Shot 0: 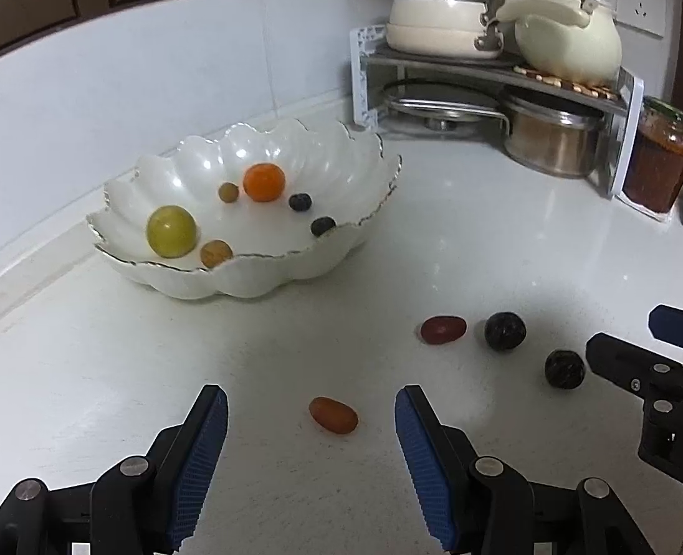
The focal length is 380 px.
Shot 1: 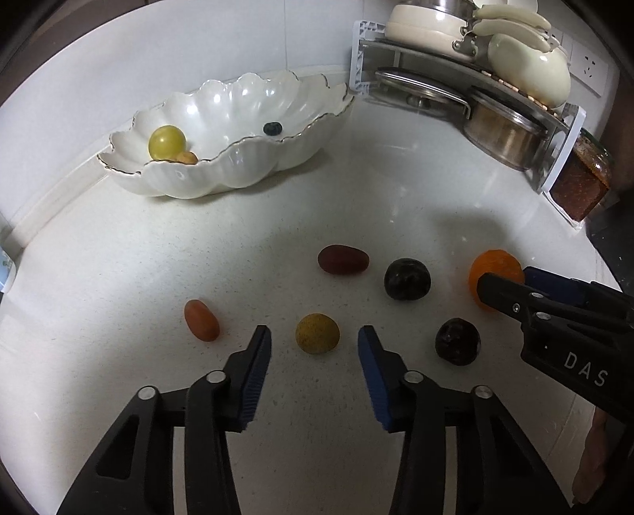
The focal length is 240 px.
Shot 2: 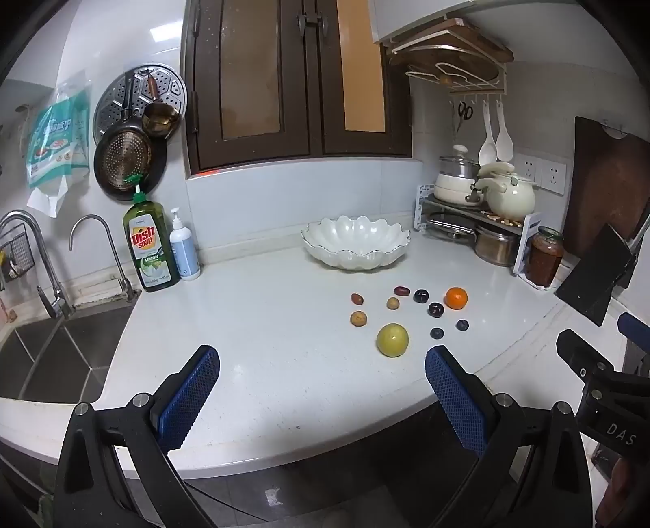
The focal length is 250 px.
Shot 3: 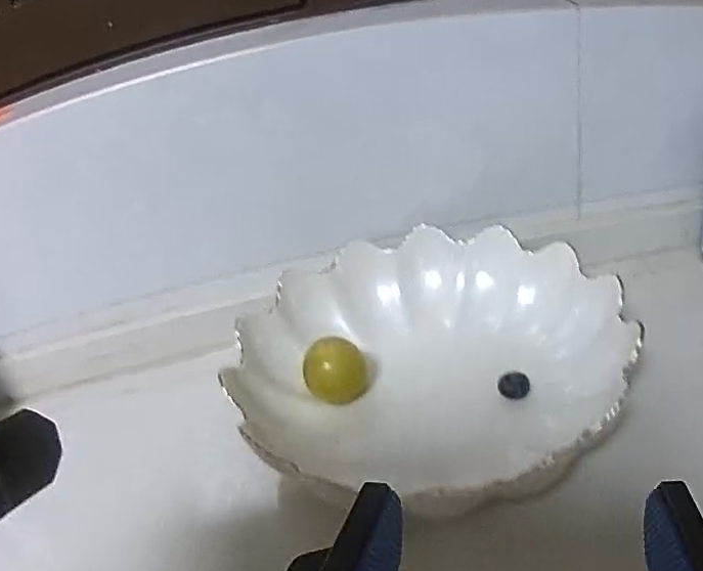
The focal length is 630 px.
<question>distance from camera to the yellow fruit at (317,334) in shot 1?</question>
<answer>approximately 12.0 cm</answer>
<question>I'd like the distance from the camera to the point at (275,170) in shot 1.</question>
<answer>approximately 18.6 cm</answer>
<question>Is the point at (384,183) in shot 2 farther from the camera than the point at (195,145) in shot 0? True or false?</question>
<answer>true</answer>
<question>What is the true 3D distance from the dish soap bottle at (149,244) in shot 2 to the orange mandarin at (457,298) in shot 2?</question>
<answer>approximately 67.4 cm</answer>
